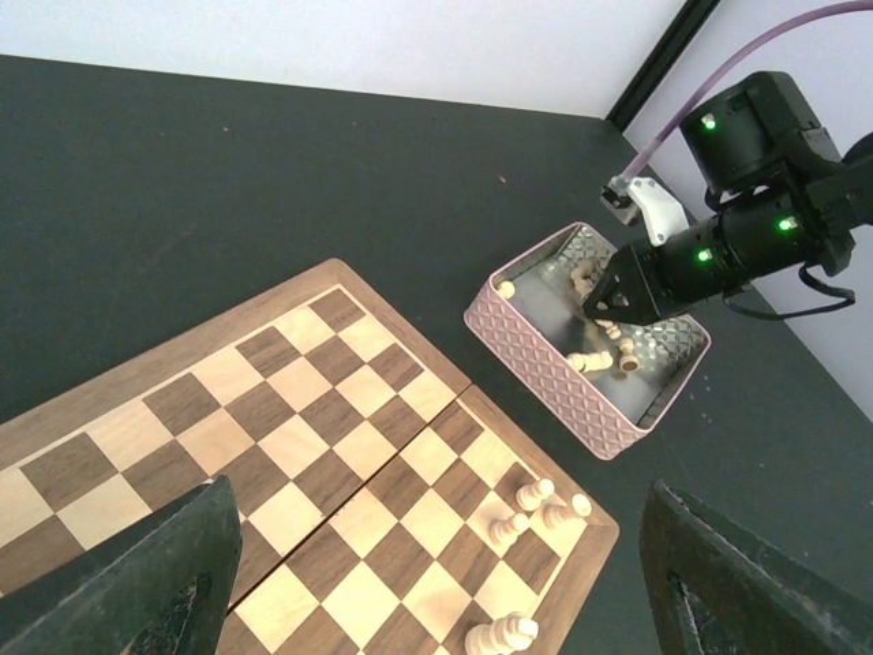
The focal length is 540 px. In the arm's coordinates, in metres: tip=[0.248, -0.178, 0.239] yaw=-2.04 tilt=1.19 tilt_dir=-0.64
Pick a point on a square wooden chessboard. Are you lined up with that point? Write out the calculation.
Square wooden chessboard: at (371, 464)
Spot straight below the gripper: below the image
Gap right in the image ≈ 0.036 m
Gap up in the image ≈ 0.112 m
Image right, in the arm's axes = (cos(yaw), sin(yaw)) = (cos(-2.04), sin(-2.04)) = (-0.452, -0.892)
Image up, in the arm's axes = (-sin(yaw), cos(yaw)) = (0.892, -0.452)
Move = gap right × image right + gap up × image up = 0.036 × (-0.452, -0.892) + 0.112 × (0.892, -0.452) = (0.084, -0.083) m
Target = tip + move = (0.248, -0.178) + (0.084, -0.083) = (0.332, -0.261) m
Distance to move = √(0.084² + (-0.083)²) = 0.118 m
Lined up (within 0.02 m)? 0.118 ≥ 0.02, so no
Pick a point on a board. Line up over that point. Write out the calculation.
Board: at (292, 395)
Spot straight below the gripper: below the image
Gap right in the image ≈ -0.018 m
Gap up in the image ≈ 0.148 m
Image right, in the arm's axes = (cos(yaw), sin(yaw)) = (cos(-2.04), sin(-2.04)) = (-0.452, -0.892)
Image up, in the arm's axes = (-sin(yaw), cos(yaw)) = (0.892, -0.452)
Move = gap right × image right + gap up × image up = -0.018 × (-0.452, -0.892) + 0.148 × (0.892, -0.452) = (0.140, -0.051) m
Target = tip + move = (0.248, -0.178) + (0.140, -0.051) = (0.388, -0.229) m
Distance to move = √(0.140² + (-0.051)²) = 0.149 m
Lined up before moving (within 0.02 m)? 0.149 ≥ 0.02, so no
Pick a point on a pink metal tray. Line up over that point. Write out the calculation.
Pink metal tray: at (610, 408)
Spot straight below the gripper: below the image
Gap right in the image ≈ 0.205 m
Gap up in the image ≈ 0.179 m
Image right, in the arm's axes = (cos(yaw), sin(yaw)) = (cos(-2.04), sin(-2.04)) = (-0.452, -0.892)
Image up, in the arm's axes = (-sin(yaw), cos(yaw)) = (0.892, -0.452)
Move = gap right × image right + gap up × image up = 0.205 × (-0.452, -0.892) + 0.179 × (0.892, -0.452) = (0.067, -0.264) m
Target = tip + move = (0.248, -0.178) + (0.067, -0.264) = (0.315, -0.442) m
Distance to move = √(0.067² + (-0.264)²) = 0.272 m
Lined up before moving (within 0.02 m)? 0.272 ≥ 0.02, so no
